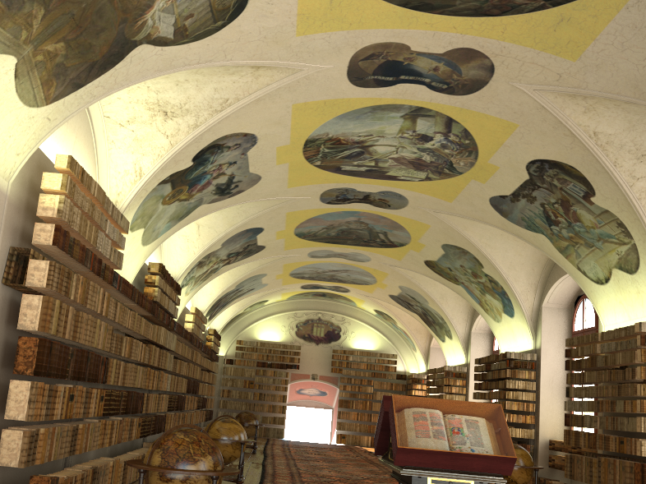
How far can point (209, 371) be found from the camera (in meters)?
33.3

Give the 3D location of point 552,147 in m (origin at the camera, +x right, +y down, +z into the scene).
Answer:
(4.32, -1.77, 13.99)

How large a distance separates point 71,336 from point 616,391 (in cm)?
1027

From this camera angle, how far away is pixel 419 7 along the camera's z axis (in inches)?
418

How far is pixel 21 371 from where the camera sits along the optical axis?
356 inches

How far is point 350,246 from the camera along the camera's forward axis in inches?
1028

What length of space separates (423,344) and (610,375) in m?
22.5

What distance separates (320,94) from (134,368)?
6907 millimetres

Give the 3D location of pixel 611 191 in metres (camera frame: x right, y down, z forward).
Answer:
(5.45, -0.96, 14.05)

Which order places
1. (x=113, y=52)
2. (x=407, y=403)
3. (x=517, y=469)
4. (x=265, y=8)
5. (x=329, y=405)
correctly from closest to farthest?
(x=407, y=403)
(x=113, y=52)
(x=265, y=8)
(x=517, y=469)
(x=329, y=405)

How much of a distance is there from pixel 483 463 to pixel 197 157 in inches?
345

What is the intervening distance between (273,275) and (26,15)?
77.8 feet

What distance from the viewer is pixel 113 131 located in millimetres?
13037

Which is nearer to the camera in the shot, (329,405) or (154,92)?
(154,92)

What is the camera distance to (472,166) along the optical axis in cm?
1628

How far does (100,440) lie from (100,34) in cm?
736

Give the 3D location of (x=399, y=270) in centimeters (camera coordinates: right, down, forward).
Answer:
(293, 111, 2800)

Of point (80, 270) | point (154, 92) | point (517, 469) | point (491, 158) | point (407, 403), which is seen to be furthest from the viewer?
point (491, 158)

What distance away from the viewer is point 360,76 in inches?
502

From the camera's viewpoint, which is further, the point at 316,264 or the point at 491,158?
the point at 316,264

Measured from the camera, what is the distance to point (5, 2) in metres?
7.08

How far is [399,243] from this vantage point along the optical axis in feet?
79.9

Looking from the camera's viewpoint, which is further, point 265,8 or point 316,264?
point 316,264
